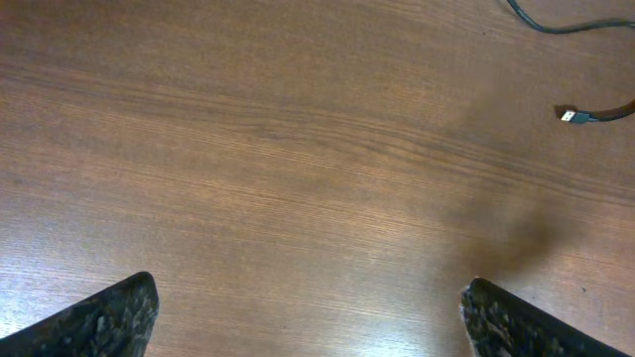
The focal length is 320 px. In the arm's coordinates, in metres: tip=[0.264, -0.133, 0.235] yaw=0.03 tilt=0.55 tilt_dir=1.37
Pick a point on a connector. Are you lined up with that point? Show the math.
Connector: at (573, 117)
Going straight down, the gripper lands at: (283, 229)
Error right in the picture ≈ 0.349 m
Error up in the picture ≈ 0.136 m
Picture right, in the arm's axes = (cos(yaw), sin(yaw)) = (cos(0.03), sin(0.03)) = (1.000, 0.030)
Picture up, in the arm's axes = (-sin(yaw), cos(yaw)) = (-0.030, 1.000)
Move = error right × picture right + error up × picture up = 0.349 × (1.000, 0.030) + 0.136 × (-0.030, 1.000) = (0.345, 0.146) m
Goal = tip + move = (0.264, -0.133) + (0.345, 0.146) = (0.609, 0.013) m
Length of the move = √(0.345² + 0.146²) = 0.375 m
Lined up (within 0.02 m)? 0.375 ≥ 0.02, so no
